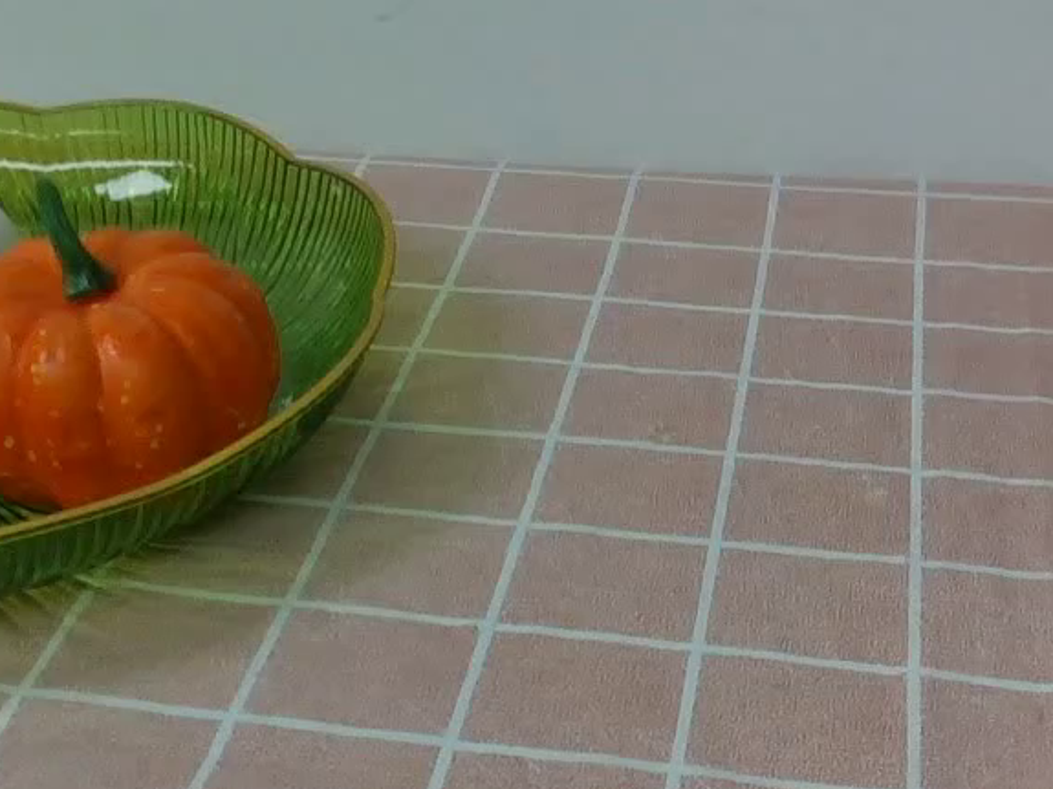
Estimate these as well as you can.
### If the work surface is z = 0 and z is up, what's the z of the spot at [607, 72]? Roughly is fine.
32 mm.

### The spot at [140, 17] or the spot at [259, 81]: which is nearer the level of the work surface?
The spot at [259, 81].

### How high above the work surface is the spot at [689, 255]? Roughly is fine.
0 mm.

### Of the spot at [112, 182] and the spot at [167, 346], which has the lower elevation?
The spot at [112, 182].

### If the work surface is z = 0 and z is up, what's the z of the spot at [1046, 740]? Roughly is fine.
0 mm.

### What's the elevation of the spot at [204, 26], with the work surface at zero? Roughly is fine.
43 mm.

